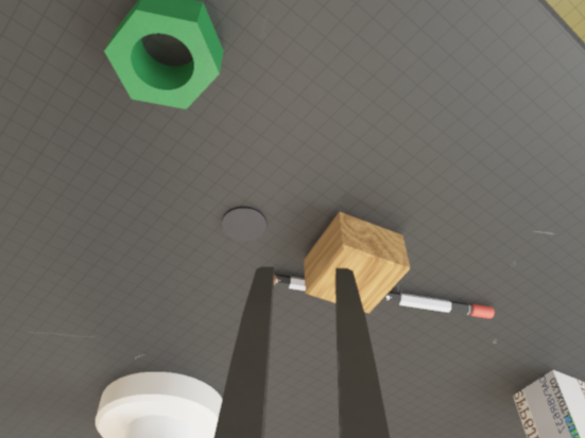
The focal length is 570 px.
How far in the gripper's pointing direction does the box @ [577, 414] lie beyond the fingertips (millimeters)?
About 95 millimeters.

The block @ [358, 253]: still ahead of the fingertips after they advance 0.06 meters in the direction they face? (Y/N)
Y.

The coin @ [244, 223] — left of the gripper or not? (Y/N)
Y.

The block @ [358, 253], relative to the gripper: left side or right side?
Right.

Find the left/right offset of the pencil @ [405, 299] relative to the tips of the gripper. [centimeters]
Right: 6 centimeters.

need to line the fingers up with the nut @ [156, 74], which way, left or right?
Left.

